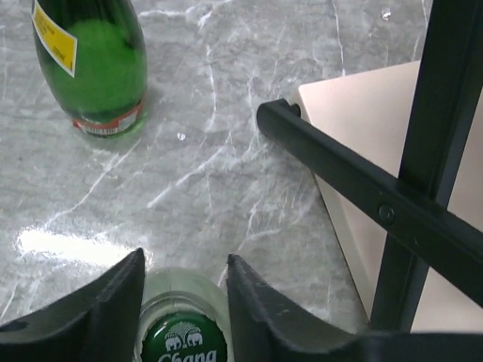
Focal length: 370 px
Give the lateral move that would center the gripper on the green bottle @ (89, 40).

Left: 2.1 inches.

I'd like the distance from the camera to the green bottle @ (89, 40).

Approximately 7.7 inches.

